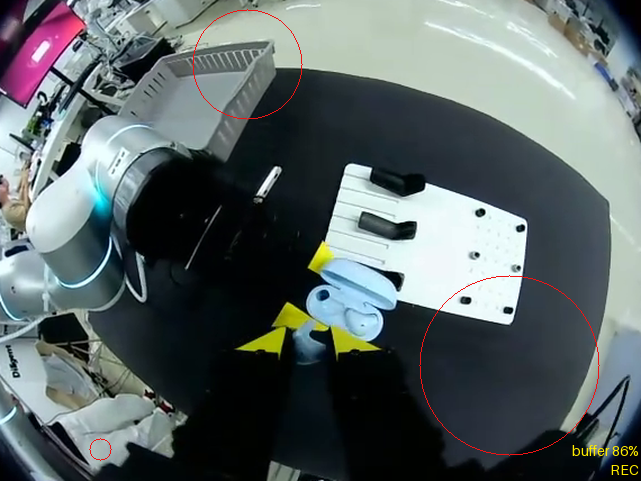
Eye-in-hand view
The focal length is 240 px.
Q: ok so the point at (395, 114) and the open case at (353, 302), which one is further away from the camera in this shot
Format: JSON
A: {"estimate": "point at (395, 114)"}
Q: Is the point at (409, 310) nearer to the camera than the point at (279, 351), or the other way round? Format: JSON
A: {"estimate": "point at (279, 351)"}
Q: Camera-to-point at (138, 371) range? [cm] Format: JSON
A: {"estimate_cm": 31.0}
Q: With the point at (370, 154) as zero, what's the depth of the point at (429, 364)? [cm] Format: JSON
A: {"estimate_cm": -5.6}
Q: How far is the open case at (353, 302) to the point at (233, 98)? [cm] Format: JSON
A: {"estimate_cm": 31.1}
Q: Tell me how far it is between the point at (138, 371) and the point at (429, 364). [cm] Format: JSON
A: {"estimate_cm": 51.1}
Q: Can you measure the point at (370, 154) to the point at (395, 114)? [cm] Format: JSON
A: {"estimate_cm": 9.1}
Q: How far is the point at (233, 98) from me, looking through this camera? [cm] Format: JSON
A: {"estimate_cm": 27.7}
